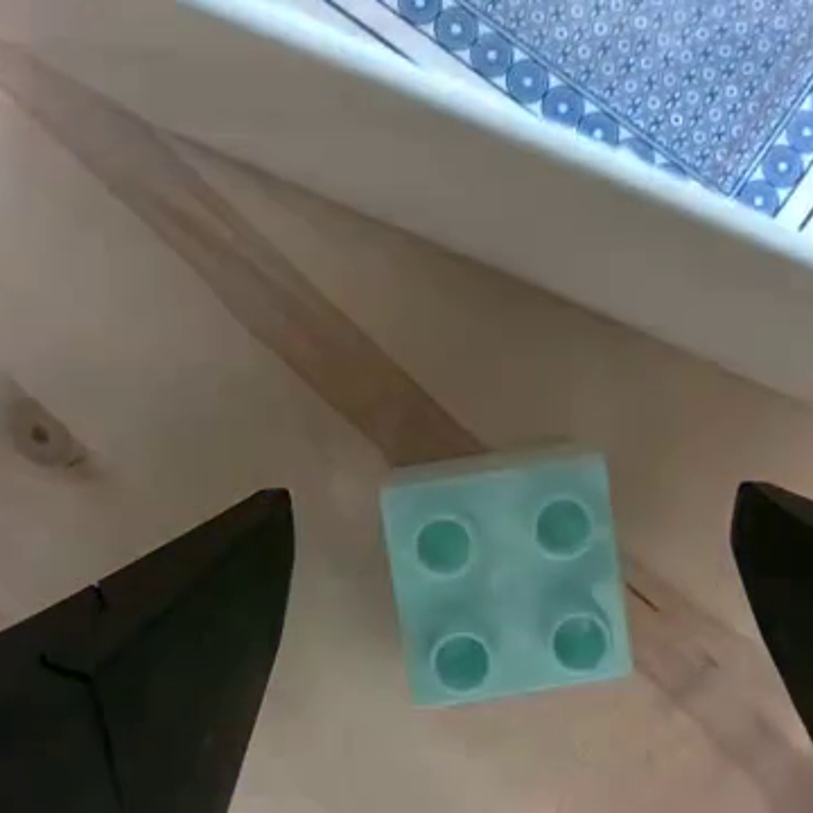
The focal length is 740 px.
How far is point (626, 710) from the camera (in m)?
0.124
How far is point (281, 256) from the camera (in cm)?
11.7
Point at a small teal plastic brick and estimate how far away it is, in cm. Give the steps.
Location: (497, 531)
Edges: (395, 591), (617, 561)
Apparent size = √((617 - 395)² + (591 - 561)²) = 224 px
Actual size ≈ 3.1 cm
Depth = focal length × actual size / apparent size = 740 × 3.1 / 224 = 10.2 cm
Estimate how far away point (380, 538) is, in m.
0.120
